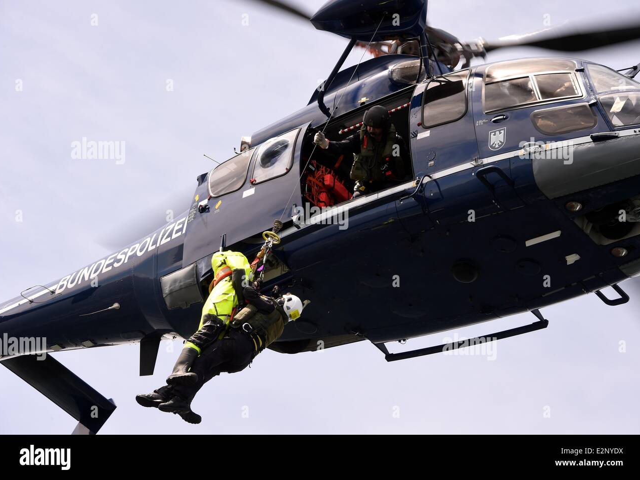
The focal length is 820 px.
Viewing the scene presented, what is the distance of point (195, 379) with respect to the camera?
925cm

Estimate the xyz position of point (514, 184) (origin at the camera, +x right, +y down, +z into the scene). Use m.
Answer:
(2.19, -0.62, 9.17)

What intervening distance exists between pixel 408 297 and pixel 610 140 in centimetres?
333

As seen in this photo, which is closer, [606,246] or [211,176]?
[606,246]

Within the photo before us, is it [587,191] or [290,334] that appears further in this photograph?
[290,334]

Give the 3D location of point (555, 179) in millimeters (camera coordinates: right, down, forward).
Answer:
(2608, -673, 9012)

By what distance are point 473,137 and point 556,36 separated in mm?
2371

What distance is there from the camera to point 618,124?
9073 mm

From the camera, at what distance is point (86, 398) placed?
50.9 ft

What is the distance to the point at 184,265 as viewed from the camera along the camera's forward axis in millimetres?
11980

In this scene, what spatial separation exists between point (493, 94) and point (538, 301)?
9.01 ft

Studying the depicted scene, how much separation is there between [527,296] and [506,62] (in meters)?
3.00

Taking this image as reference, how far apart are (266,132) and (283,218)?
7.43 ft

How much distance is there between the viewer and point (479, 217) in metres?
9.46

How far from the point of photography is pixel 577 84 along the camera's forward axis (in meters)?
9.57

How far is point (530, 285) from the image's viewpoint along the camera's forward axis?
10.3 metres

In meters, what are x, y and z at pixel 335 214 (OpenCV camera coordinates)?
(0.19, -0.32, 10.30)

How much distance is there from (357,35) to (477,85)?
7.60 feet

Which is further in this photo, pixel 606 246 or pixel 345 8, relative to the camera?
pixel 345 8

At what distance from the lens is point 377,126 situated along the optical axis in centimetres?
1053

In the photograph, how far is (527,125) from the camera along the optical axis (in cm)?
933
